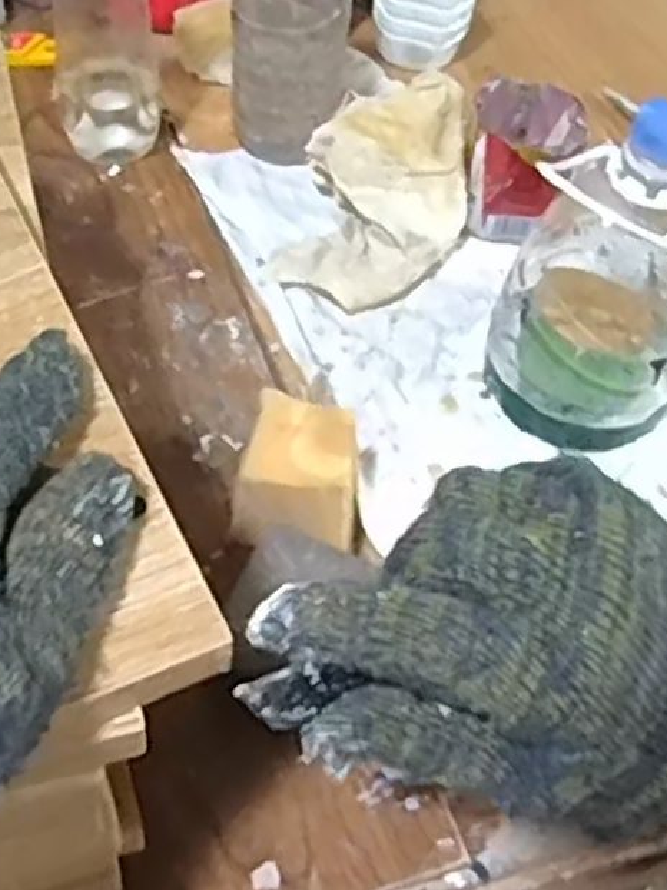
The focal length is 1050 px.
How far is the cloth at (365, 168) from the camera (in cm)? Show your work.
Edge pixels: (390, 81), (390, 303)
Real size ≈ 12.7 cm
Size in pixels = 303 - 81 = 222 px
Depth = focal length · real size / size in pixels = 1050 · 12.7 / 222 = 60.1 cm
